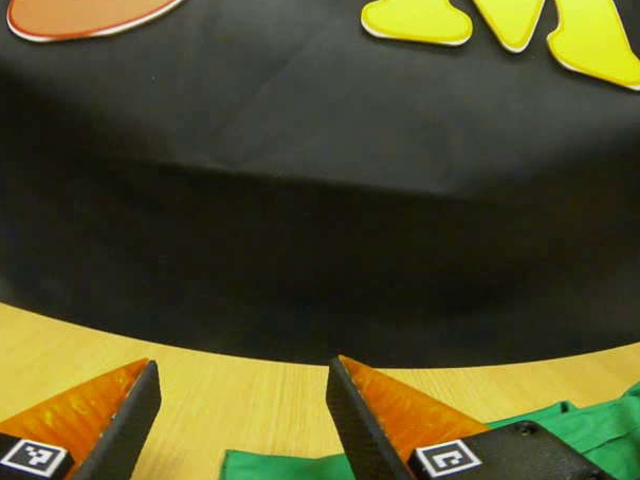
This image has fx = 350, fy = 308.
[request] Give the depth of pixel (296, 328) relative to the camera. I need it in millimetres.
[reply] 301 mm
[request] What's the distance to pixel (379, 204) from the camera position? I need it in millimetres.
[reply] 280 mm
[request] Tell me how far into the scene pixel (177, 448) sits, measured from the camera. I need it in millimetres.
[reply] 155 mm
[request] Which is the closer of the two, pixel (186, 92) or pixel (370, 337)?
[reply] pixel (186, 92)
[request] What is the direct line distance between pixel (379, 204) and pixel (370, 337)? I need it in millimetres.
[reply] 144 mm
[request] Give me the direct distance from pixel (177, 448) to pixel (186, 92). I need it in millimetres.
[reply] 295 mm
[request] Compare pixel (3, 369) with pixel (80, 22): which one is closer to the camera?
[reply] pixel (3, 369)
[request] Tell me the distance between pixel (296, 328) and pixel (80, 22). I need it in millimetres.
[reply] 413 mm
